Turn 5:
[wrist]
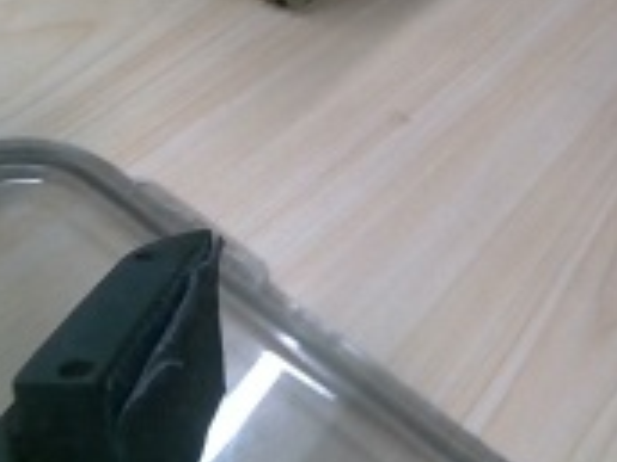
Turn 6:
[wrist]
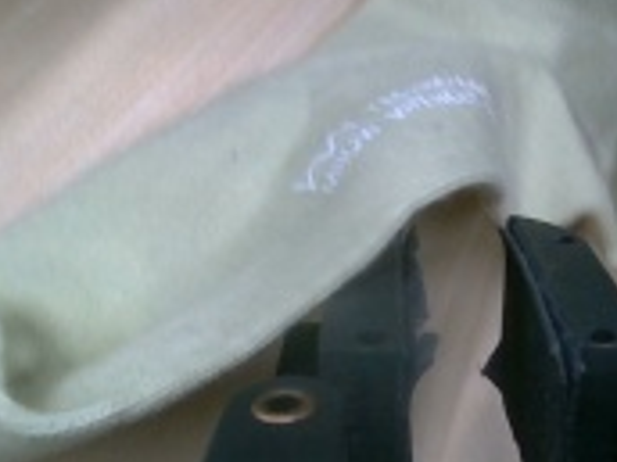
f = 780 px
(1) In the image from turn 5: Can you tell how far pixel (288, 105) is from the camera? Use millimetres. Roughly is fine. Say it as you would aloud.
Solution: two hundred twenty-one millimetres
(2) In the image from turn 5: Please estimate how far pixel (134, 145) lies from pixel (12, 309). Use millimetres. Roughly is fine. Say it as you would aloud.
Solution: fifty-five millimetres
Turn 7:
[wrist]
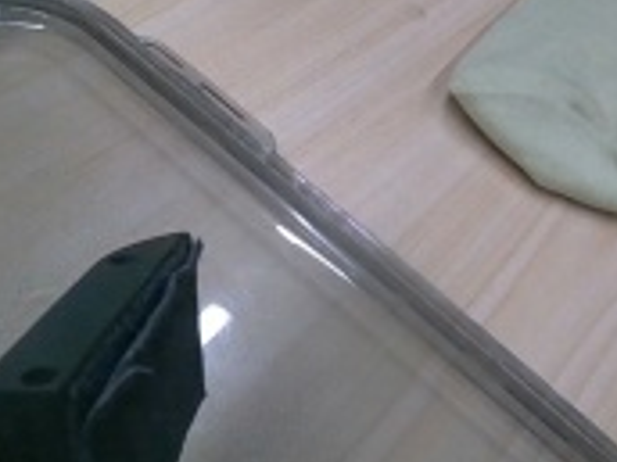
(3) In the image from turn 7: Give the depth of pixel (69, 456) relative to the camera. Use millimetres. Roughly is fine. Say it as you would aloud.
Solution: sixty-seven millimetres
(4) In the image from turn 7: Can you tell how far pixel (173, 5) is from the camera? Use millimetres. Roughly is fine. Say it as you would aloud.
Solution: one hundred ninety-seven millimetres
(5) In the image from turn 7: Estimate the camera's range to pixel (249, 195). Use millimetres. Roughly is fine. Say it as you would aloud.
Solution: one hundred sixty-nine millimetres
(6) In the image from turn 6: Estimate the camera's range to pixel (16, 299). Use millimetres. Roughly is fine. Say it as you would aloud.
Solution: one hundred two millimetres
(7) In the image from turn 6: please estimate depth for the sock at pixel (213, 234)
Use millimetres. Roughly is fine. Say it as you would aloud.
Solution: one hundred six millimetres
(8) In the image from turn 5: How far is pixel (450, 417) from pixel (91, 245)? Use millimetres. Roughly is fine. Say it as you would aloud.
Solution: ninety millimetres
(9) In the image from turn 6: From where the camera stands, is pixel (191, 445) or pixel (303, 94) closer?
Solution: pixel (191, 445)
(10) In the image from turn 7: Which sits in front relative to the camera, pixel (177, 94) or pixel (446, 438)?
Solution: pixel (446, 438)
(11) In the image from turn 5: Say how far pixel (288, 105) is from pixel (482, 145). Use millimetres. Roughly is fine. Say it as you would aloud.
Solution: fifty-seven millimetres
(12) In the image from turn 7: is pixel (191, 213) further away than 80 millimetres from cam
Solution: yes
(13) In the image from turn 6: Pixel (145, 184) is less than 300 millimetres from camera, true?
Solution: yes
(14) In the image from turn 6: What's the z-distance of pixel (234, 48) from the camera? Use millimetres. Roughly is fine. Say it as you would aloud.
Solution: one hundred sixty-one millimetres
